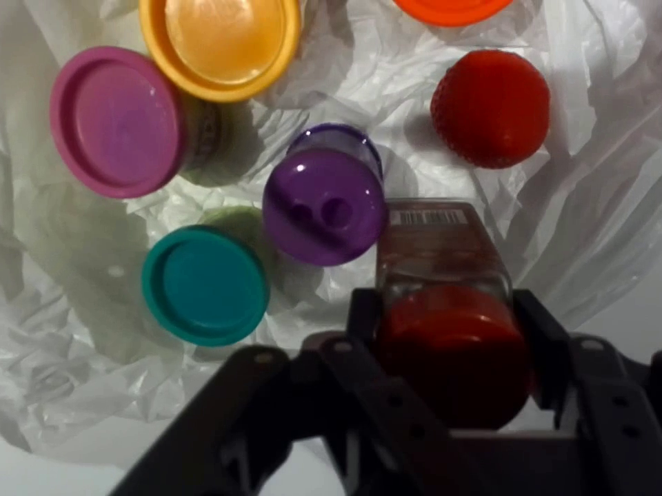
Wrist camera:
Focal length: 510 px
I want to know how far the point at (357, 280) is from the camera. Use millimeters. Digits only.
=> 244
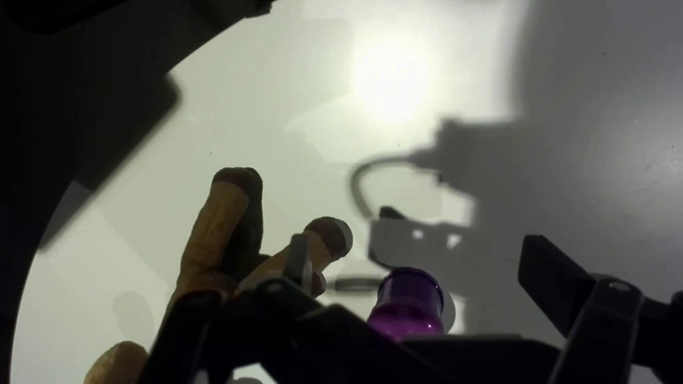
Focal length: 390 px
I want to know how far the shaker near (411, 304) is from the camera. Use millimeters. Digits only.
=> 230
